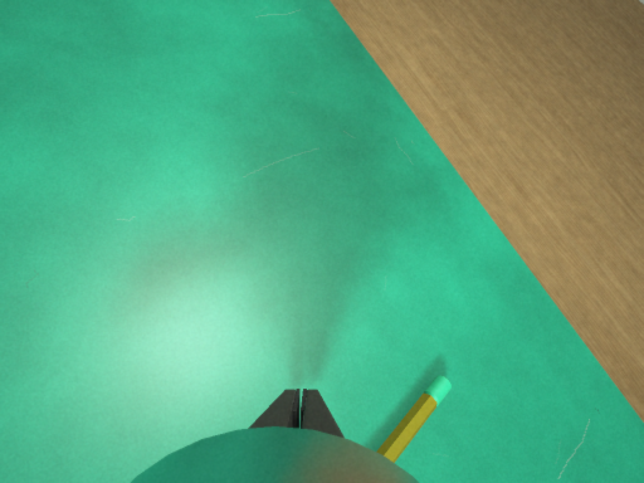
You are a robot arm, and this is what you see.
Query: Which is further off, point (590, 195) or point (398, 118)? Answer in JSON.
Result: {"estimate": "point (590, 195)"}
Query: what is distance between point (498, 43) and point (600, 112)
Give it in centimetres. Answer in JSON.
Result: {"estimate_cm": 63}
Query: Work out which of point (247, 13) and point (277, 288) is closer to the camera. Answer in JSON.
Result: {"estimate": "point (277, 288)"}
